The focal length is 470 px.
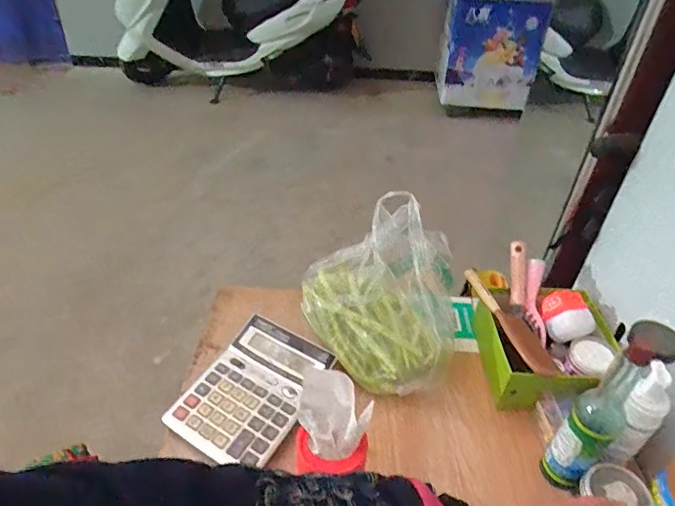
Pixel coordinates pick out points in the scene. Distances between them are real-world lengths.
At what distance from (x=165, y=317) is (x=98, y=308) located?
0.200 metres

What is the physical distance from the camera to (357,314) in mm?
669

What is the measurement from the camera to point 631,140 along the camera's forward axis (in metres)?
0.621

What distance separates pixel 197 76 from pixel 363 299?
2.337m

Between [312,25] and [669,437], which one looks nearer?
[669,437]

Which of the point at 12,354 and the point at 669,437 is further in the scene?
the point at 12,354

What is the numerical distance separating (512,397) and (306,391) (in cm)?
33.9

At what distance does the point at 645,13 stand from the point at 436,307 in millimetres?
458

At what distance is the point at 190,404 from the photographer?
60.9 cm

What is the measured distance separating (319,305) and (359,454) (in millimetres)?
268

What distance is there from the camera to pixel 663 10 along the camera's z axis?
54.4 cm

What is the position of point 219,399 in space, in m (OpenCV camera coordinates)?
(-0.156, 0.193, 0.618)

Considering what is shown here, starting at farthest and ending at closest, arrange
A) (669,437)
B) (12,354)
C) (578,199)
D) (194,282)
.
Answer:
(194,282) > (12,354) > (578,199) > (669,437)

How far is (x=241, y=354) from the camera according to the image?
0.663 m

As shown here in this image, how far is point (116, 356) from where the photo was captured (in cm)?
148.4

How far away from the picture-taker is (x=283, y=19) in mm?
2632

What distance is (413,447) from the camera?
591 mm

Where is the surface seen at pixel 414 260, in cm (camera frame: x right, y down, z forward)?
(11.5, 1.1, 70.6)

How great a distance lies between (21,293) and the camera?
1328 mm

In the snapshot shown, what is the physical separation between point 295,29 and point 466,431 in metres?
2.586

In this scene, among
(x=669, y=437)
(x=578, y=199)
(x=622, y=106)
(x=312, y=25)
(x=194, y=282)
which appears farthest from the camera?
(x=312, y=25)

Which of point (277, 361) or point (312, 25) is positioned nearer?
point (277, 361)

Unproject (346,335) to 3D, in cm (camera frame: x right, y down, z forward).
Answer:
(1.2, 11.4, 65.3)
